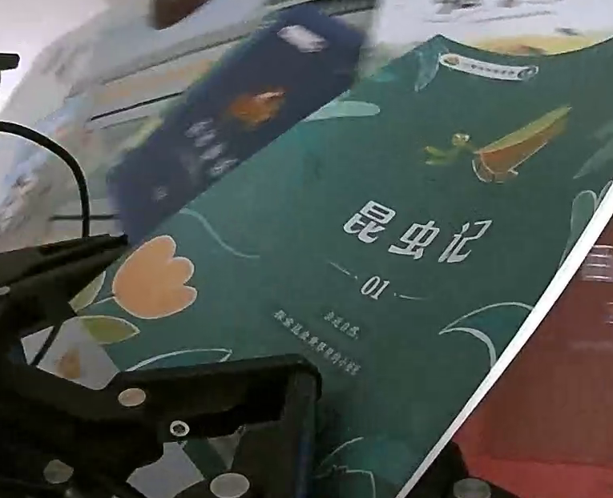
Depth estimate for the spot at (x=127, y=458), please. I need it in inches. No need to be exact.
4 in

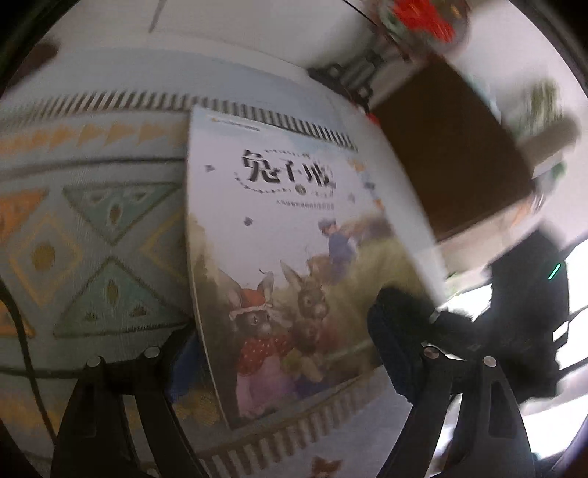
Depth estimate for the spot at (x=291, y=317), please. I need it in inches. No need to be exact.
5 in

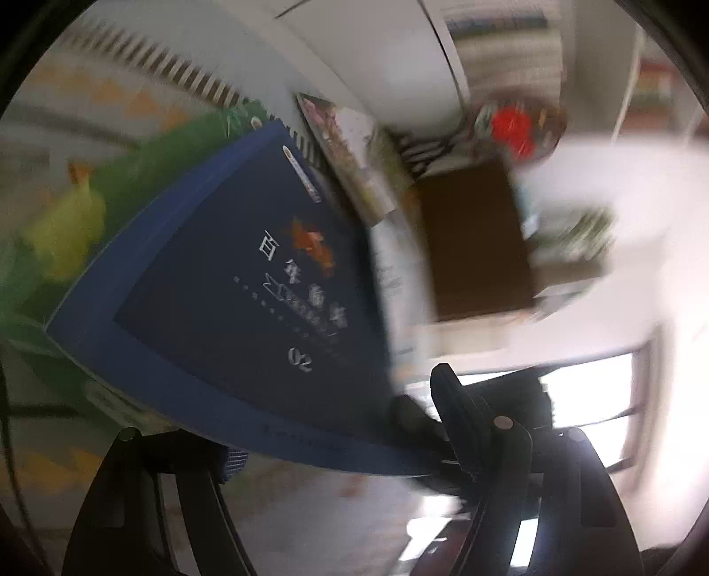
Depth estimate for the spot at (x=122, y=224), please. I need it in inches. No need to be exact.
3 in

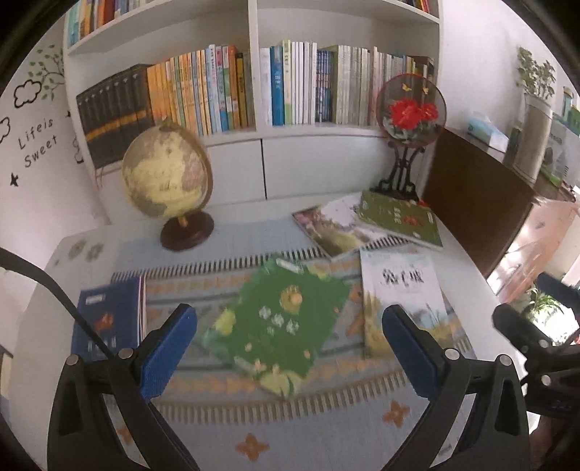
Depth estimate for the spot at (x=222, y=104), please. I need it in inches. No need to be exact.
17 in

